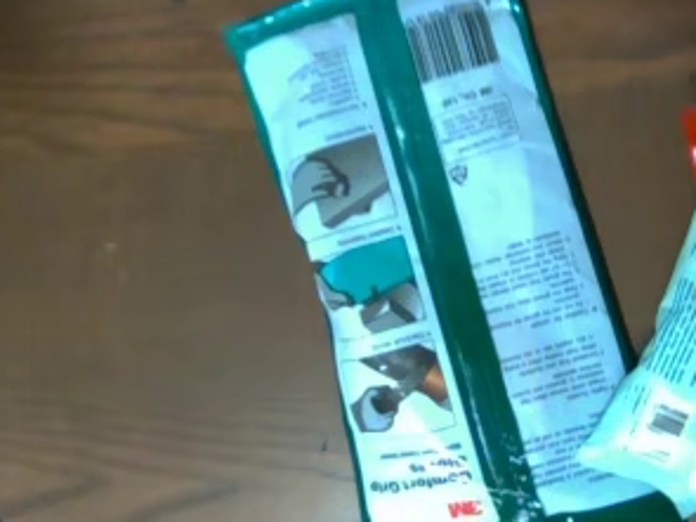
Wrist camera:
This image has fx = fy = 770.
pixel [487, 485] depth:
12.7 in
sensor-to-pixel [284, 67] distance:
14.3 in
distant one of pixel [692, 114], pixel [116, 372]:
pixel [116, 372]
